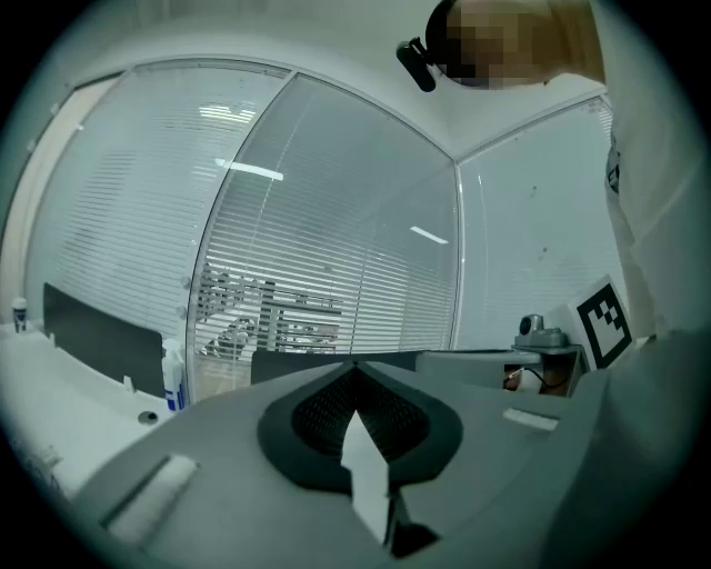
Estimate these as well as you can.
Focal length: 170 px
Could you check if the point at (330, 139) is closer to the camera than 15 inches? (Y/N)
N
Kindly provide the distance between the point at (299, 329) and the point at (314, 343). No need to be exact. Write numbers in words.
three inches
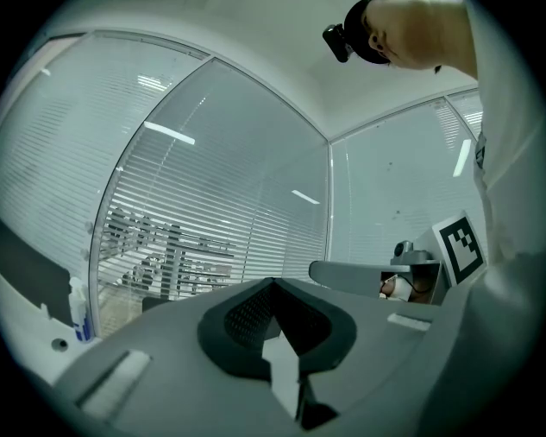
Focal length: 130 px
Could you check if the point at (249, 162) is closer to the camera than 40 inches? (Y/N)
Y
Kindly provide the distance between the point at (235, 178) and the point at (250, 243). No need to be exact. Write numbers in words.
twelve inches
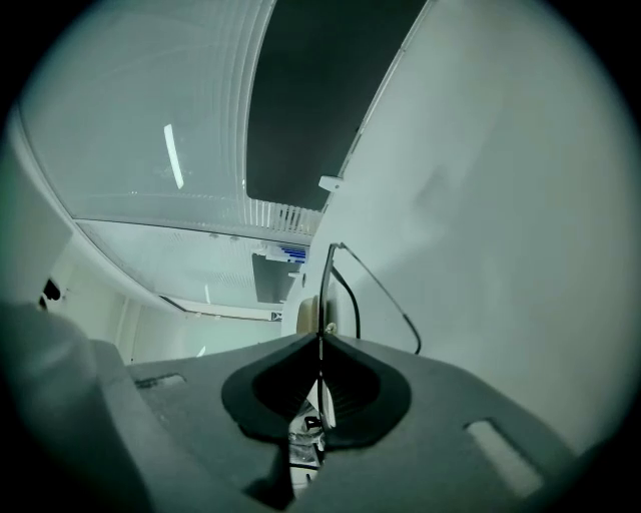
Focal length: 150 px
Could you check if the point at (396, 271) is closer to the camera than 20 inches? (Y/N)
Y
Kindly provide the distance between the point at (396, 271) and the point at (353, 223). No need to be exact. Write numbers in words.
six inches
